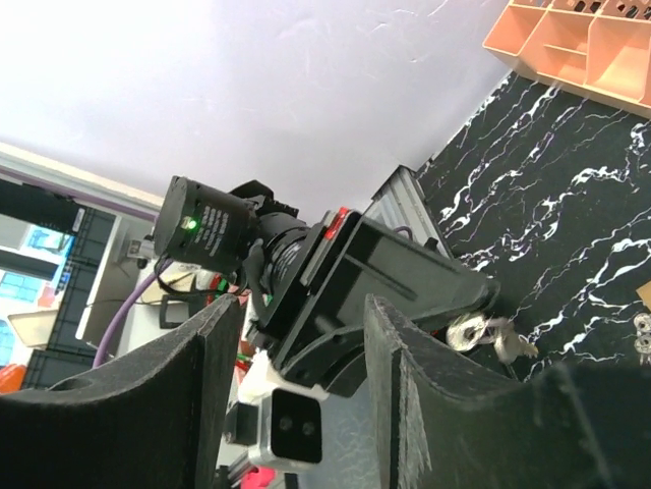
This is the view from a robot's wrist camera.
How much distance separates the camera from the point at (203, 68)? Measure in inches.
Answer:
26.9 inches.
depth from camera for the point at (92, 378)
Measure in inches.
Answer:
3.0 inches.
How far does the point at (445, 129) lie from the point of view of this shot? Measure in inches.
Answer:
32.6 inches.
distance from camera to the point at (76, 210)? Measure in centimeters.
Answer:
90.2 centimeters.
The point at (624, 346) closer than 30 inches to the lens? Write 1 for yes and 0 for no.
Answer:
1
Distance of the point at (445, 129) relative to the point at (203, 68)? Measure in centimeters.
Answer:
44.1 centimeters.
